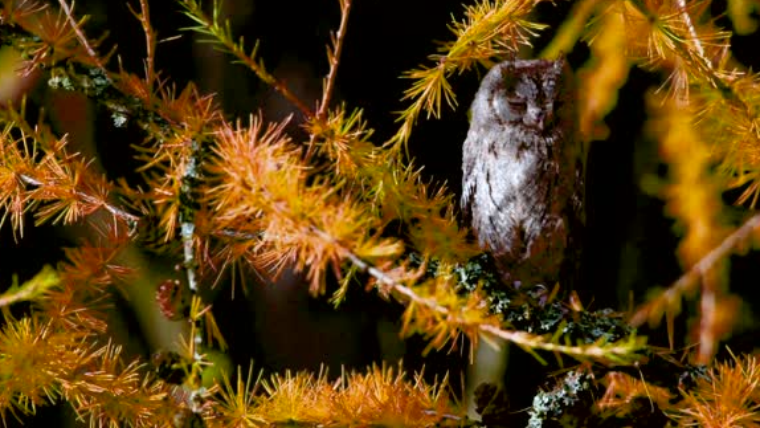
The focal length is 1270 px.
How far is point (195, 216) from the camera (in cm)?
110.5
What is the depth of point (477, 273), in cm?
122.6
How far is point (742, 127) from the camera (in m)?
1.209
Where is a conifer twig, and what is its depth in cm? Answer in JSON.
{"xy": [506, 334], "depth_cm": 97.8}
